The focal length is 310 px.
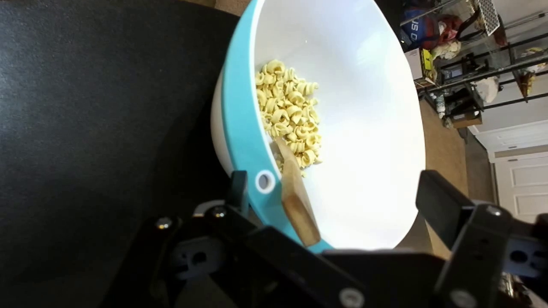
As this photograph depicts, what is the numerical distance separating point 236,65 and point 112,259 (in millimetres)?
202

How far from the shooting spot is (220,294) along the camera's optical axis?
33.9 centimetres

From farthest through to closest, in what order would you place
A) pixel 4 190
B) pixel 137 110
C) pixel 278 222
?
pixel 137 110 > pixel 4 190 > pixel 278 222

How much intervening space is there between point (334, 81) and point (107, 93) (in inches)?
10.92

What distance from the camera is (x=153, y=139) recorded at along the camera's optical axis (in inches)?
12.38

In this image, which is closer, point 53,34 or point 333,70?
point 53,34

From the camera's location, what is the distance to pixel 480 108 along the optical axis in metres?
2.77

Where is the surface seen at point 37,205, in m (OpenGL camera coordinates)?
(-0.185, -0.040, -0.244)

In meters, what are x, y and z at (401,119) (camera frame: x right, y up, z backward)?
(0.162, 0.046, -0.407)

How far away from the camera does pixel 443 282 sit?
7.4 cm

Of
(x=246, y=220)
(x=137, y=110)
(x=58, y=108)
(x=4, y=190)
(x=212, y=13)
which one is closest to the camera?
(x=246, y=220)

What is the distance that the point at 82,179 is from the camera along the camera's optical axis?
0.27 m

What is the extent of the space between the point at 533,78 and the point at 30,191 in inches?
125.08

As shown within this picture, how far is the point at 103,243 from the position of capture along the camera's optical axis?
0.27 metres

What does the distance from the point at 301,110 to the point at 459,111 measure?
9.848 ft

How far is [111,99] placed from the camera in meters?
0.29

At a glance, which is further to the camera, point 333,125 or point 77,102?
point 333,125

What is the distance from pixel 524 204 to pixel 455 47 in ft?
8.13

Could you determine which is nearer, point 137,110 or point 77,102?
point 77,102

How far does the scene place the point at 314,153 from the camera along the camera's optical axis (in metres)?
0.43

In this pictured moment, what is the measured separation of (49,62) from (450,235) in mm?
315

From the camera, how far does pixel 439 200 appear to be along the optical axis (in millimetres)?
139

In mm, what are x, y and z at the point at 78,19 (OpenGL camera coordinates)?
(-179, 122, -284)
